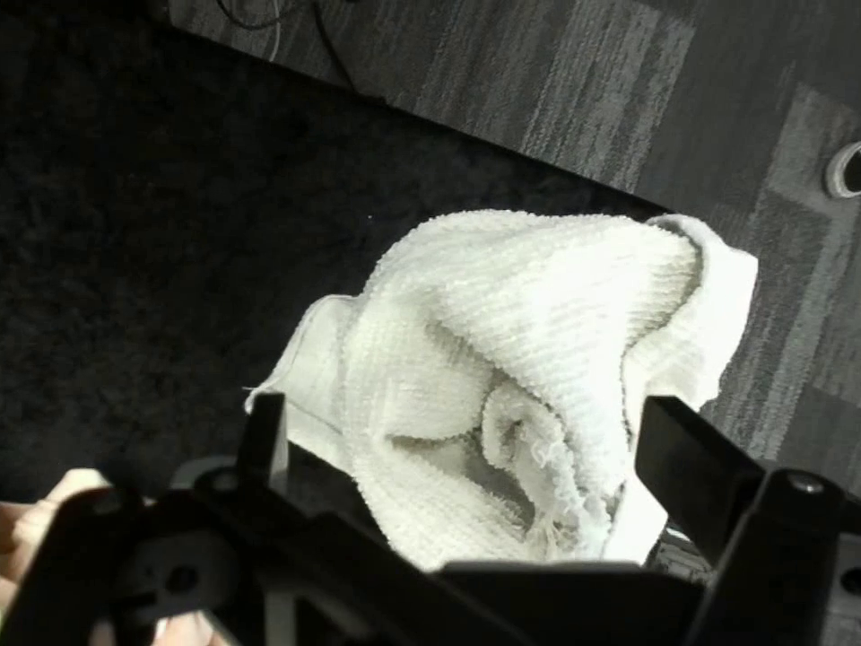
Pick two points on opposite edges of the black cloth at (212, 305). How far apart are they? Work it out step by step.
Real size ~ 18.4 cm
Edge pixels: (212, 44), (212, 452)
Size in pixels = 452 - 44 = 408 px
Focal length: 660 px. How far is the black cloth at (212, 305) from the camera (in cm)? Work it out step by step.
Depth = focal length * real size / size in pixels = 660 * 18.4 / 408 = 29.8 cm
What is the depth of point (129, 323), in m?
0.295
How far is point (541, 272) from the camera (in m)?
0.241
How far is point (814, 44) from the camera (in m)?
1.246
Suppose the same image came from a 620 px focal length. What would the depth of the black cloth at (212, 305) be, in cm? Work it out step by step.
Depth = focal length * real size / size in pixels = 620 * 18.4 / 408 = 28.0 cm
